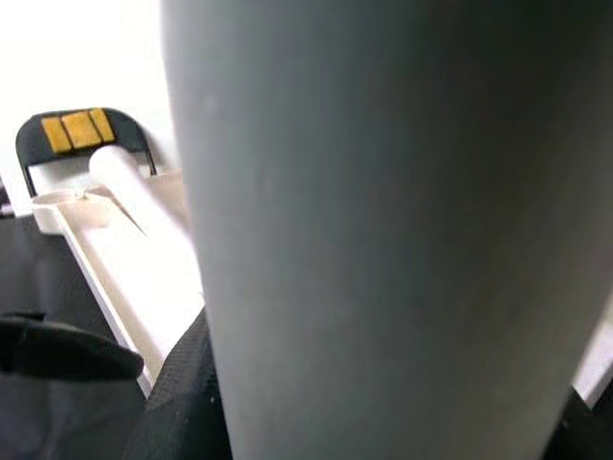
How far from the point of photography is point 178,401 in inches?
2.44

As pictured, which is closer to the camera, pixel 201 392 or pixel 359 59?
pixel 359 59

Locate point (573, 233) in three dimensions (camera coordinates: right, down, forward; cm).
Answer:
(3.3, 0.0, 4.8)

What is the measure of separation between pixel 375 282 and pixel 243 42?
0.101 feet

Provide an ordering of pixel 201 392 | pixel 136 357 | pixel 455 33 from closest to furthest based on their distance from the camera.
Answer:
pixel 455 33, pixel 201 392, pixel 136 357

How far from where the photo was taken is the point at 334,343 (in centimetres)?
5.2

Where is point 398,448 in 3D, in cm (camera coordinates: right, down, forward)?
(1.4, 3.2, 5.8)

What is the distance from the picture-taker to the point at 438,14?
0.04 meters

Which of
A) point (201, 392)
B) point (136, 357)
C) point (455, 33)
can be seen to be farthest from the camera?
point (136, 357)

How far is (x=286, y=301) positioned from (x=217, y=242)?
0.040ft

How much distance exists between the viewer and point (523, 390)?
57 millimetres

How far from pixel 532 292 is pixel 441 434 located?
0.03m

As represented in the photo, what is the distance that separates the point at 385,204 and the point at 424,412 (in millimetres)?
32

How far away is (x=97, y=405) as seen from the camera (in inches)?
8.16

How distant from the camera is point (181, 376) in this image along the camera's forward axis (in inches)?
2.57

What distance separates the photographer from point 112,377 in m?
0.20

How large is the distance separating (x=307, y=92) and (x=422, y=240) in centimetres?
2.1

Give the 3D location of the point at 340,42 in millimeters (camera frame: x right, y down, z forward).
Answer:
(3, -19, 39)

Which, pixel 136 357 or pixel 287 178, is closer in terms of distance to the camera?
pixel 287 178

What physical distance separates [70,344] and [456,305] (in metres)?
0.19

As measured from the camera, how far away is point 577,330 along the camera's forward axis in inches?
2.21

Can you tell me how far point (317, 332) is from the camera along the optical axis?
0.05 meters
